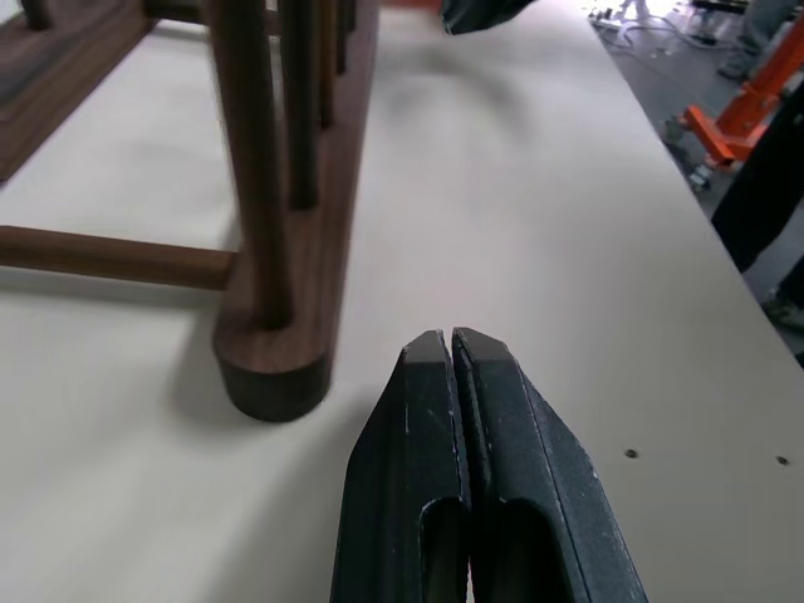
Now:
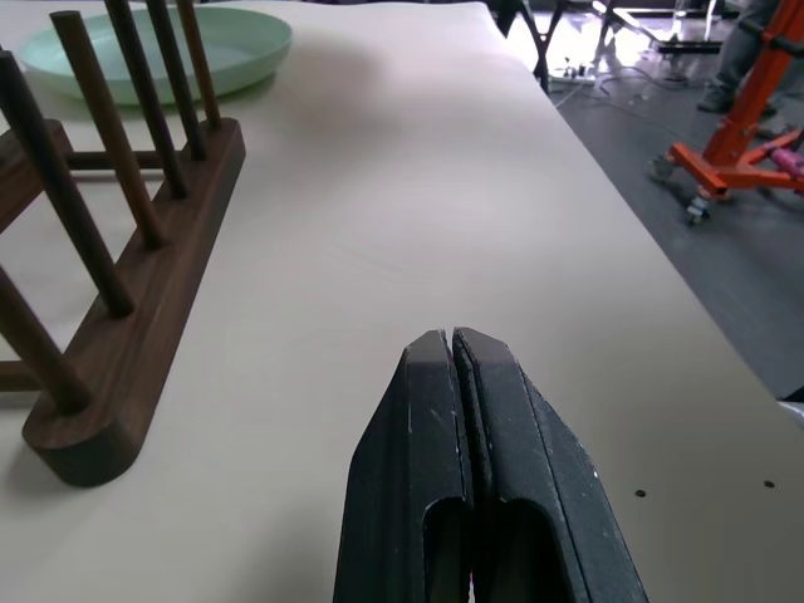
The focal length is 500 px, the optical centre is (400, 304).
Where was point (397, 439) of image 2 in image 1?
on the gripper
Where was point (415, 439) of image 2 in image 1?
on the gripper
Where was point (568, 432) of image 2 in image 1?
on the gripper
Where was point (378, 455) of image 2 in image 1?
on the gripper
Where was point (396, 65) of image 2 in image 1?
out of view
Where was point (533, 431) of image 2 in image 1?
on the gripper
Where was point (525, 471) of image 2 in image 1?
on the gripper
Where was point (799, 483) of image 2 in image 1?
out of view
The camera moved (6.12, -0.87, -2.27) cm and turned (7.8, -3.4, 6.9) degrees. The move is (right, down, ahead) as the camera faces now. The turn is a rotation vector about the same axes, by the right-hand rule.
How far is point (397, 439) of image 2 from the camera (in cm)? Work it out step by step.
In image 1: it moves with the camera, so can't triangulate
Depth ≈ 6.7 cm
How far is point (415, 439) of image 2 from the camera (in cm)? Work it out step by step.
In image 1: it moves with the camera, so can't triangulate
Depth ≈ 6.6 cm
